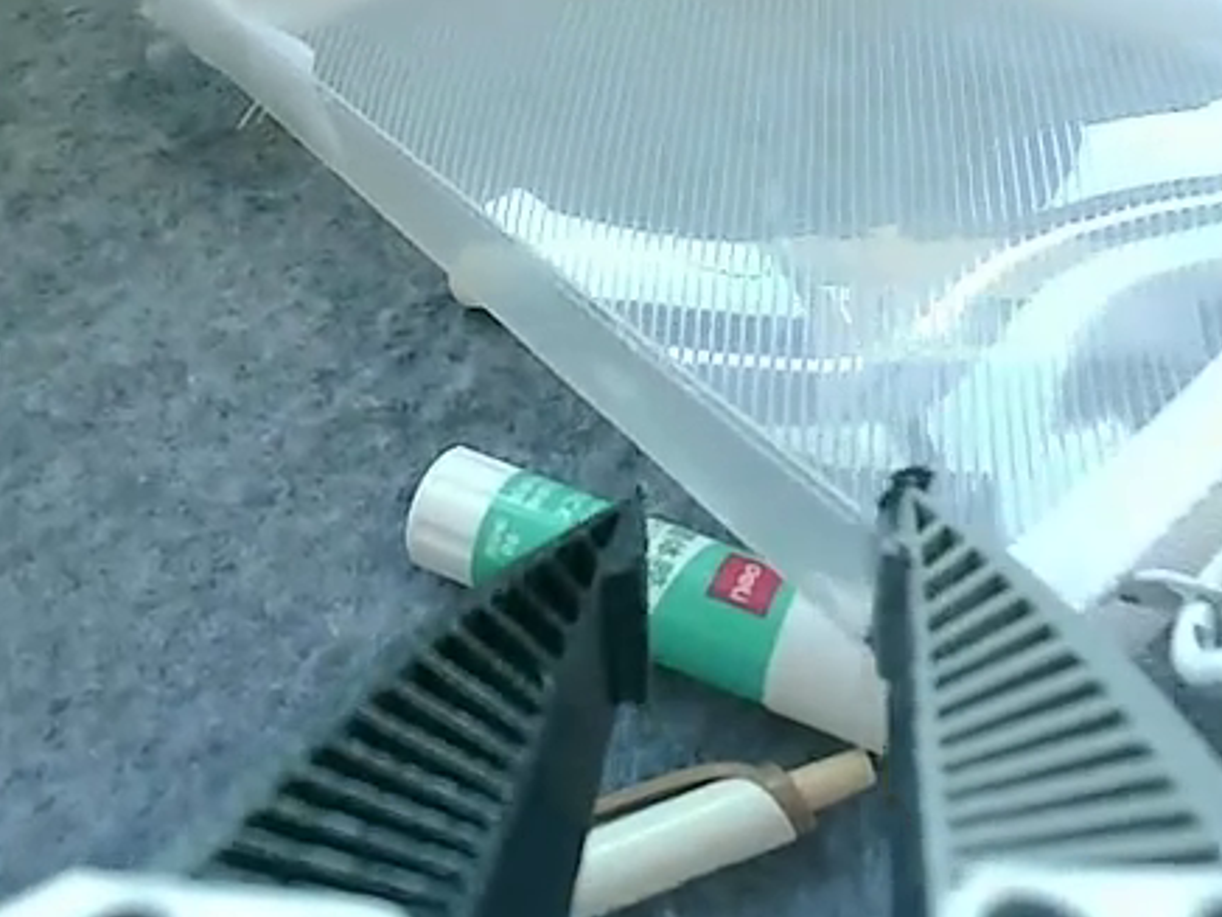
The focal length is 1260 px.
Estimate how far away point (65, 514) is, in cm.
21.5
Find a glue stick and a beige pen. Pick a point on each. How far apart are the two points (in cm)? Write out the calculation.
Glue stick: pixel (732, 626), depth ≈ 17.4 cm
Beige pen: pixel (676, 828), depth ≈ 16.6 cm
Difference across the image ≈ 2.6 cm
Depth difference = 17.4 − 16.6 = 0.8 cm
Straight-line distance = √(difference across the image² + depth difference²) = √(2.6² + 0.8²) = 2.7 cm
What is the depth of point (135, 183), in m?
0.265
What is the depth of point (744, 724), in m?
0.182
